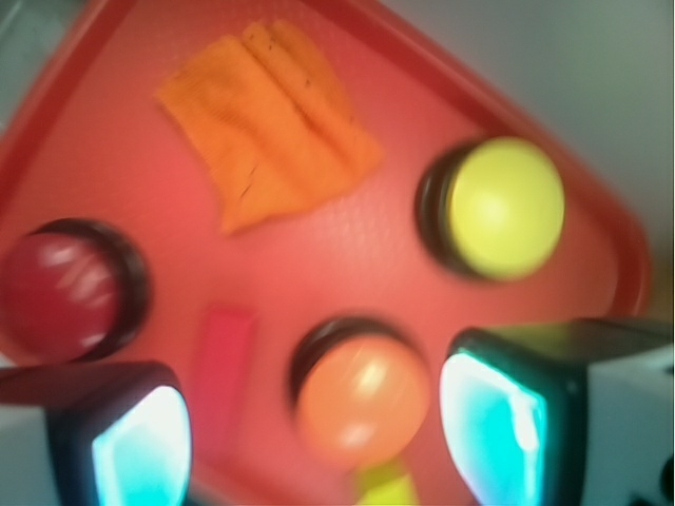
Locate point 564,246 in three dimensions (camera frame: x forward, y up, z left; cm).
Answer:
(23.5, 0.8, -17.1)

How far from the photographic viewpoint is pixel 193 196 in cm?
21.6

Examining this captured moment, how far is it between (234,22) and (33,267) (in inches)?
7.45

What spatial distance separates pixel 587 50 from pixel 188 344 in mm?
354

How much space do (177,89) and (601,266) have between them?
0.31 m

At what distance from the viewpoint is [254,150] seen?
213 millimetres

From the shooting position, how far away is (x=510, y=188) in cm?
19.7

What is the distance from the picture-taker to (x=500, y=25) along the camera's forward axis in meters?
0.23

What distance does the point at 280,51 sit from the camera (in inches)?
8.35

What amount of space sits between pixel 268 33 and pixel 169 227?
138 millimetres

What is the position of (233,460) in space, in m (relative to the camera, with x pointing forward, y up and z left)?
(0.220, -0.131, 0.057)

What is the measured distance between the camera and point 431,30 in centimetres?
22.2

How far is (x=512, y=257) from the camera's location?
200 mm

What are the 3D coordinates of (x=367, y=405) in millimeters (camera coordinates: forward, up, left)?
(194, -83, -26)

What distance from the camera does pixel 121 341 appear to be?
199 millimetres

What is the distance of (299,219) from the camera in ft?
0.73

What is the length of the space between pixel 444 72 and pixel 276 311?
0.608 feet

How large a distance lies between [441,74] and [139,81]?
0.19 meters
